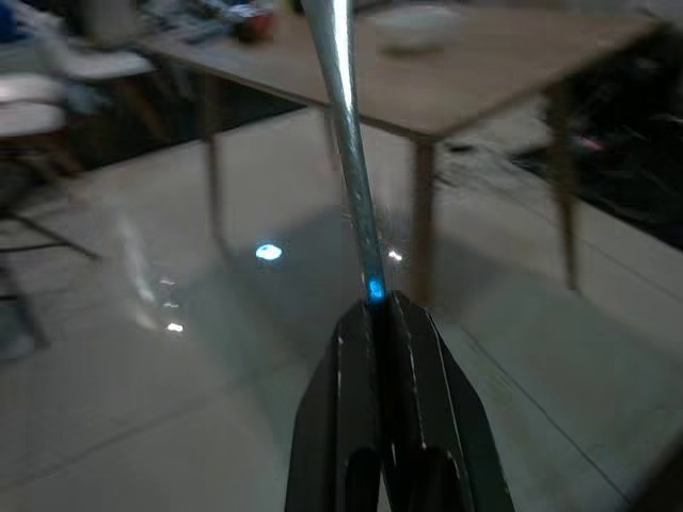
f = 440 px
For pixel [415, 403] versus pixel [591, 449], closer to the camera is pixel [415, 403].
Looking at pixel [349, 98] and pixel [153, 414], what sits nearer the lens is pixel [349, 98].
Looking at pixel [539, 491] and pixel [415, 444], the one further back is pixel [539, 491].
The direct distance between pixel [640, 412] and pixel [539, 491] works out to 10.5 inches.
